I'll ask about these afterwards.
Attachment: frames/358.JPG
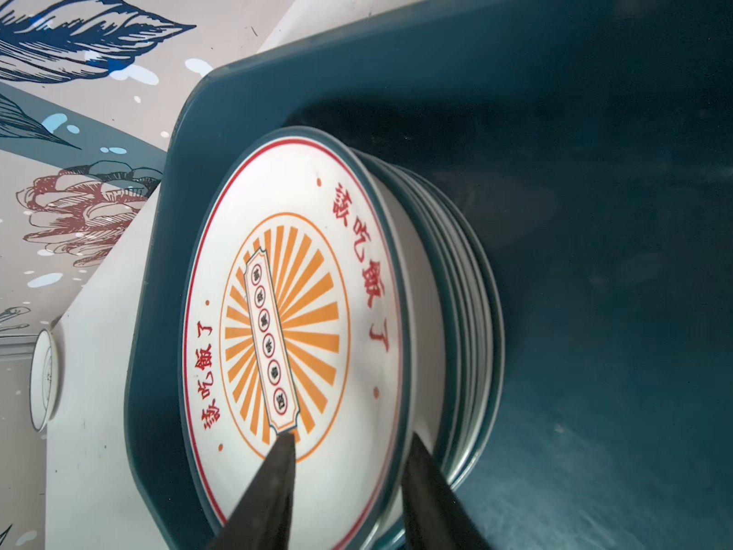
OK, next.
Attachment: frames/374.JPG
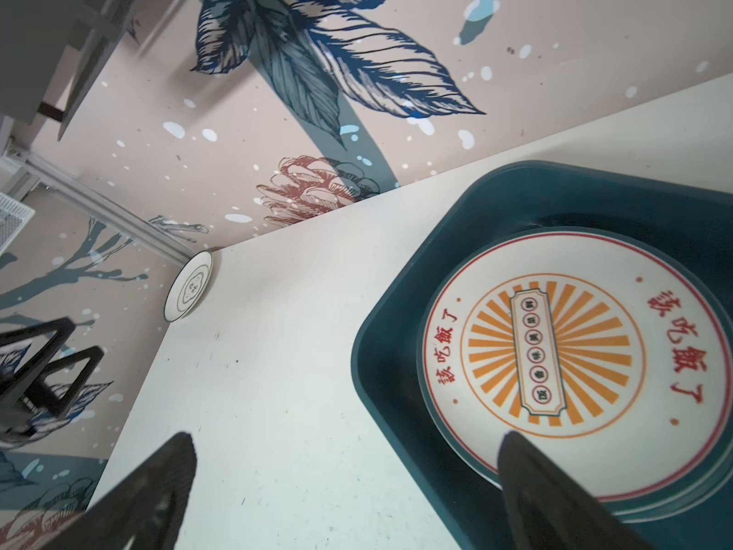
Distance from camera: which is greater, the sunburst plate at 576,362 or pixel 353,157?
pixel 353,157

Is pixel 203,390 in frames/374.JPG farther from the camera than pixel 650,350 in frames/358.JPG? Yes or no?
yes

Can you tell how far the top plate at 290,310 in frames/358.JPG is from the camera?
5.6in

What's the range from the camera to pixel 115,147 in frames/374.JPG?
21.0in

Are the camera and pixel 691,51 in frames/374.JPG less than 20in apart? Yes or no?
yes

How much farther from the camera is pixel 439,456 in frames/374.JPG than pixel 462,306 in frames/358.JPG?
5.8in

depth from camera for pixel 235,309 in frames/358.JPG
7.0in

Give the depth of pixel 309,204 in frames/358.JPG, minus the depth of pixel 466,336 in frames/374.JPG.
-5.3in

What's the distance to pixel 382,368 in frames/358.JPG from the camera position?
3.8in

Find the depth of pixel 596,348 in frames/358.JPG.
5.0in

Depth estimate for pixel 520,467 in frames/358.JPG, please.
5.4in

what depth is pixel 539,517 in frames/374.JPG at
3.2in

